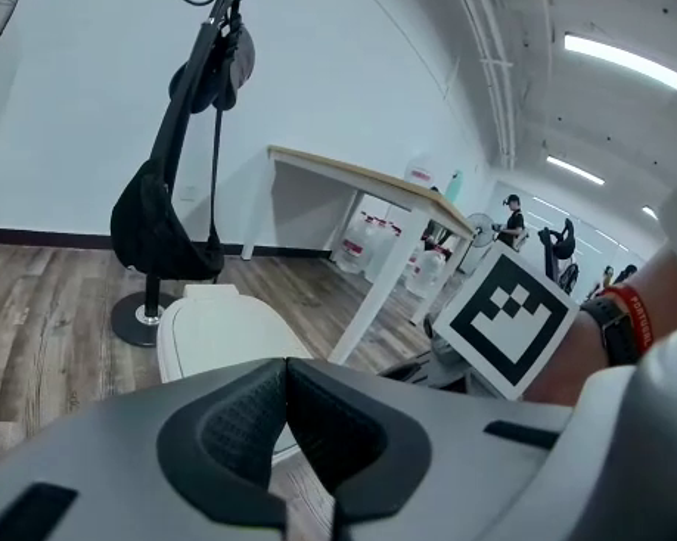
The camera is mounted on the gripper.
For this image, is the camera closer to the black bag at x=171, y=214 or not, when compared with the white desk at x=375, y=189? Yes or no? Yes.
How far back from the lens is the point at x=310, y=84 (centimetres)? The depth is 115.6cm.
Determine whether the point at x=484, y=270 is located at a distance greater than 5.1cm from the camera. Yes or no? Yes.
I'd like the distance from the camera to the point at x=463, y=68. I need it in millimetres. The camera is 2332mm from the point at x=463, y=68.
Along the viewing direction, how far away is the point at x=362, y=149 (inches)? It's 69.7in away.
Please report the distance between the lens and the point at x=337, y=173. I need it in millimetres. Maybe 891mm.
